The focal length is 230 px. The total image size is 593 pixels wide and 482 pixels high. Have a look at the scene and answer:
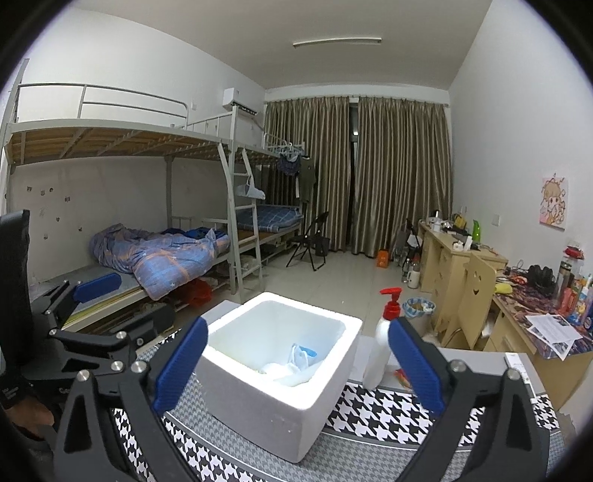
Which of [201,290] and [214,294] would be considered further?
[214,294]

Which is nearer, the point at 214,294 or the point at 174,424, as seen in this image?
the point at 174,424

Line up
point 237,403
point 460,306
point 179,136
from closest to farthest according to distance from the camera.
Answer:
1. point 237,403
2. point 460,306
3. point 179,136

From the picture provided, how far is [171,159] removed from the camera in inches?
91.66

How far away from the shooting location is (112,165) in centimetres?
164.4

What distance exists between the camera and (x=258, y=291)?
2.346 m

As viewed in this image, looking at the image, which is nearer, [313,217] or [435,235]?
[435,235]

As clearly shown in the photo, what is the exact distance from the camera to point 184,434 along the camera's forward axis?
0.725 feet

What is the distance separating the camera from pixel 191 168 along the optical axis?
8.802 feet

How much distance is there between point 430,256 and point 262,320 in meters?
2.470

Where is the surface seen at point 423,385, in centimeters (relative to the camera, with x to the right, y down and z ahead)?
(5.1, 5.7, 6.8)

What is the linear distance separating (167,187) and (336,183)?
8.559ft

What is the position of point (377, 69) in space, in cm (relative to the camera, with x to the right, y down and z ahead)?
(127.3, -274.3, 272.9)

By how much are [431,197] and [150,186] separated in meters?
3.941

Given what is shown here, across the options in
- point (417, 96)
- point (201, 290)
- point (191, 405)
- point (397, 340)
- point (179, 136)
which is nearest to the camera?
point (397, 340)

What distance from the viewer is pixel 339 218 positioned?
3826 millimetres

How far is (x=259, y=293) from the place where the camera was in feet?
7.565

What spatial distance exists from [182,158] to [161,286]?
194.5 cm

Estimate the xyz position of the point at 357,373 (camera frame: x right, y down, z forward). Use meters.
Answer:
(0.122, 0.260, 0.389)

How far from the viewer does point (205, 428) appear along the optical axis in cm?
24.4

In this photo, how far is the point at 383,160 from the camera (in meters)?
3.383

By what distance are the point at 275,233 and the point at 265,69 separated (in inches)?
110.74

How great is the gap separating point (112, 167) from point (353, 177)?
3505mm
